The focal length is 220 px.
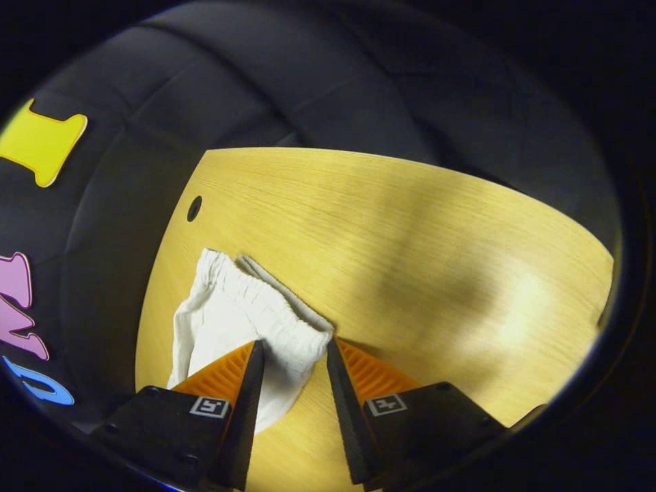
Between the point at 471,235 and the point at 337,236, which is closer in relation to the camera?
the point at 471,235

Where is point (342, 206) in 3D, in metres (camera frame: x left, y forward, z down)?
(-0.013, 0.182, -0.038)

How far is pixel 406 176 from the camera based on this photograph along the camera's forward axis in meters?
0.155

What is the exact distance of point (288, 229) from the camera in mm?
206

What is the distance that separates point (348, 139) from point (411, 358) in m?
0.536

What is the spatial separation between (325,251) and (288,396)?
0.140m

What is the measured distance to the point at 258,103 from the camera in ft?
1.462

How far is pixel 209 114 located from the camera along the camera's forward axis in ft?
1.298

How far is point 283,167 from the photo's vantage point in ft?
0.794

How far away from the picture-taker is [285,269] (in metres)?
0.190

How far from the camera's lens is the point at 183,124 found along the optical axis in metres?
0.365

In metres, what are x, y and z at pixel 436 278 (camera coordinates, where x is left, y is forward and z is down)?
(-0.070, 0.125, 0.022)

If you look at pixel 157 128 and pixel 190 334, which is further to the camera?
pixel 157 128

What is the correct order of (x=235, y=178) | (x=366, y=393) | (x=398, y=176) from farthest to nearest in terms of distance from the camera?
1. (x=235, y=178)
2. (x=398, y=176)
3. (x=366, y=393)

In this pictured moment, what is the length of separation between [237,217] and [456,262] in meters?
0.245

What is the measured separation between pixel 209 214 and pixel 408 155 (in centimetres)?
45.4

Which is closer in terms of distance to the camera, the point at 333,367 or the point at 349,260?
the point at 333,367

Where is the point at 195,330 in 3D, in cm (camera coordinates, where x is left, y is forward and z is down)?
(14.6, 19.9, 11.1)

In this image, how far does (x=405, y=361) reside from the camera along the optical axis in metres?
0.117

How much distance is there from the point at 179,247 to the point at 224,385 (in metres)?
0.363

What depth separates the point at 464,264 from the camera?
12.0cm

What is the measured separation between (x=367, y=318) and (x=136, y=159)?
1.788 ft

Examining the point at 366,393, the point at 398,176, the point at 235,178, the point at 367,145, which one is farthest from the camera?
the point at 367,145
